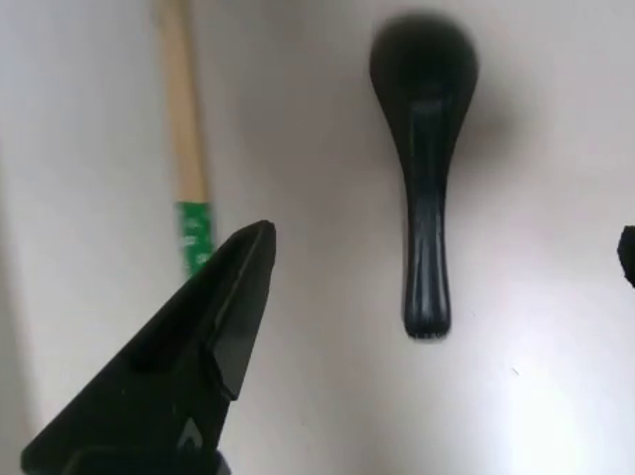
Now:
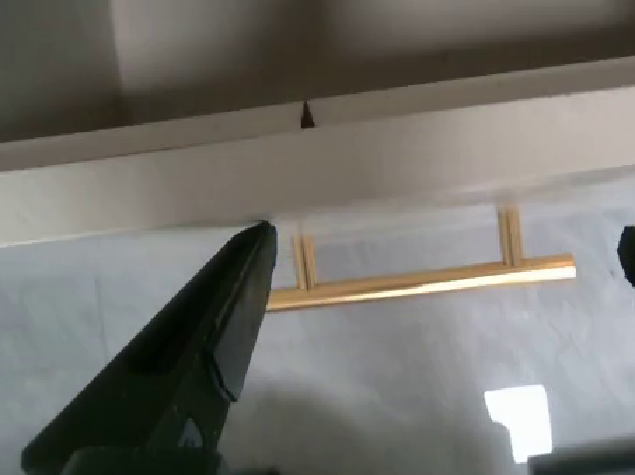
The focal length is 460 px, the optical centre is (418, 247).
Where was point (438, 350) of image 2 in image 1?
[381, 412]
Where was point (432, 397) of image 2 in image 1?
[370, 466]
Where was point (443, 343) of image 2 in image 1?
[389, 404]
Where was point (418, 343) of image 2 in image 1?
[356, 403]
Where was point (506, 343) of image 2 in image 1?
[468, 409]
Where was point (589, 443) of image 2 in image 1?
out of view
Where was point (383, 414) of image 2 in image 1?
out of view
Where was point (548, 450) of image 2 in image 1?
out of view
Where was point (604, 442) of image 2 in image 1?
out of view
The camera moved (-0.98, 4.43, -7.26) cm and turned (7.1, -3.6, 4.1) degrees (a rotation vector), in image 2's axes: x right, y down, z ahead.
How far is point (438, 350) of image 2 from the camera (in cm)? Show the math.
Same point in image 1: (381, 412)
Lens distortion: small
Without the rotation = (381, 412) rotated by (-7.1, 3.6, -4.1) degrees = (423, 481)
Parallax in y = 481 − 350 = 131 px
Pixels from centre = 481 − 247 = 234 px
Depth = (focal length × move down − pixels from centre × move ahead) ÷ parallax = (460 × 4.43 − 234 × (-7.26)) ÷ 131 = (2037.8 − (-1698.84)) ÷ 131 = 3736.64 ÷ 131 = 28.5 cm
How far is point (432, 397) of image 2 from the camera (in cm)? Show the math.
Same point in image 1: (370, 466)
Lens distortion: small
Without the rotation = (370, 466) rotated by (-7.1, 3.6, -4.1) degrees = (416, 542)
Parallax in y = 542 − 397 = 145 px
Pixels from centre = 542 − 247 = 295 px
Depth = (focal length × move down − pixels from centre × move ahead) ÷ parallax = (460 × 4.43 − 295 × (-7.26)) ÷ 145 = (2037.8 − (-2141.7)) ÷ 145 = 4179.5 ÷ 145 = 28.8 cm
